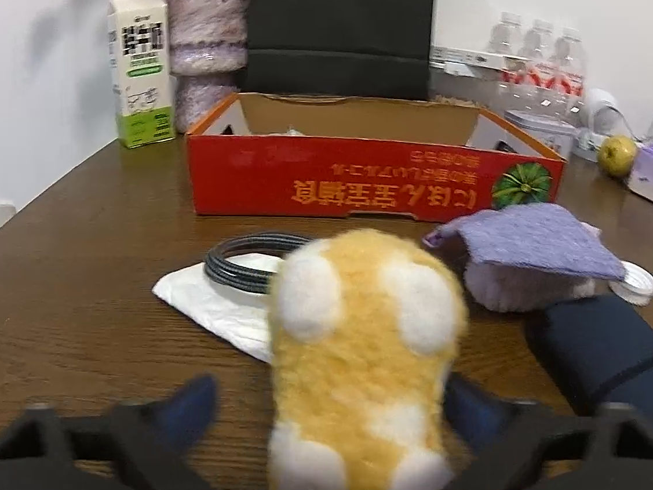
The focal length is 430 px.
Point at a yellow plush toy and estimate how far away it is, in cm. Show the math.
Location: (365, 316)
Endpoints: (273, 360), (449, 368)
Apparent size = √((449 - 273)² + (368 - 360)²) = 176 px
Actual size ≈ 4.5 cm
Depth = focal length · actual size / apparent size = 430 · 4.5 / 176 = 11.0 cm
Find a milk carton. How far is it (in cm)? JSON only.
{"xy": [137, 17], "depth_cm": 46.7}
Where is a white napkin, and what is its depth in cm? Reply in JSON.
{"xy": [230, 314], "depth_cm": 23.4}
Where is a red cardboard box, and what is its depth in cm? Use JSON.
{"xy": [426, 162], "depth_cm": 34.0}
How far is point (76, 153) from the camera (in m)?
0.725
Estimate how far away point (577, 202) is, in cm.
46.4
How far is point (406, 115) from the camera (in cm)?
53.9
